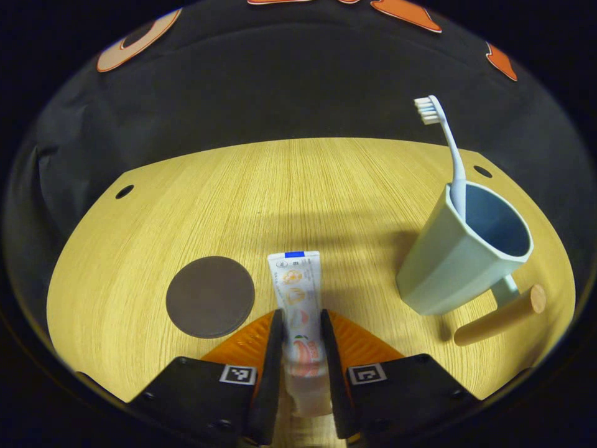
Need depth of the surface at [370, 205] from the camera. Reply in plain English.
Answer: 10.1 inches.
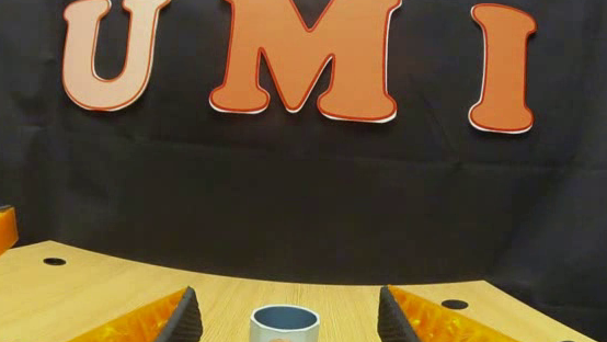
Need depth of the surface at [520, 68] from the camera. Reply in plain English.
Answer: 23.4 inches.
